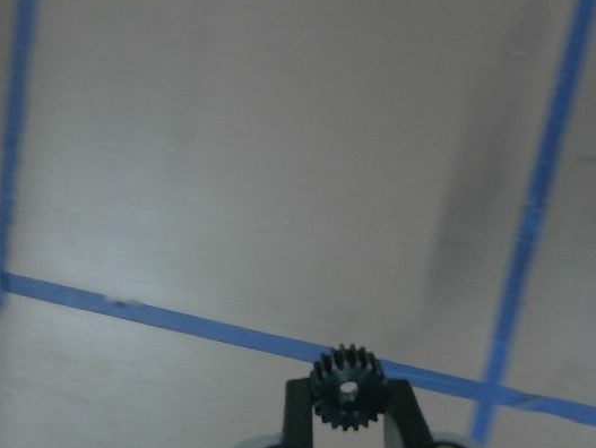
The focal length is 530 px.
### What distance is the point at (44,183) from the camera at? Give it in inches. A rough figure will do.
approximately 10in

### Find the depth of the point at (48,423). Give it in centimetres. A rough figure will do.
approximately 27cm

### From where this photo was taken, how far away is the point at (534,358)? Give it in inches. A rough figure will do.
approximately 10in

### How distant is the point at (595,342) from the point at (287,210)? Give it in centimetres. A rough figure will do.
approximately 16cm

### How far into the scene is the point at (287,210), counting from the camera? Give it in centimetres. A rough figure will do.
approximately 24cm

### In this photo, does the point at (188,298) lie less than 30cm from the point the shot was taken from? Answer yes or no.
yes

